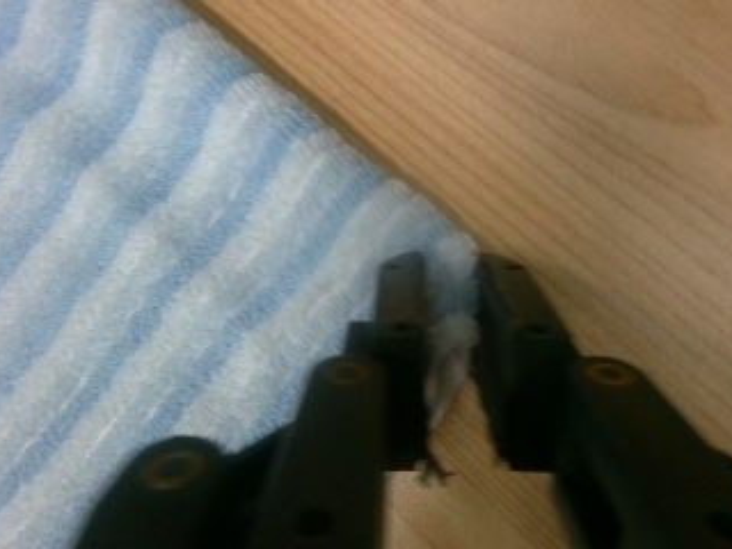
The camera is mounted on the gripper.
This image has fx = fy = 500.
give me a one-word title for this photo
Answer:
grasp
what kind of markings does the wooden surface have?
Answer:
it has thin, roughly parallel wood grain lines running across it.
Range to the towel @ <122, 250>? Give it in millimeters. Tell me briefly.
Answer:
Close to 110 mm.
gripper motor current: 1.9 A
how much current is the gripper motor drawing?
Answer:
1.9 A
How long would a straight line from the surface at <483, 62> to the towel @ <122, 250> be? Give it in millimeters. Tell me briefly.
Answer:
I get 89 mm.
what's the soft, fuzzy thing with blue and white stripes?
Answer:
it looks like a towel or a similar piece of terry cloth.
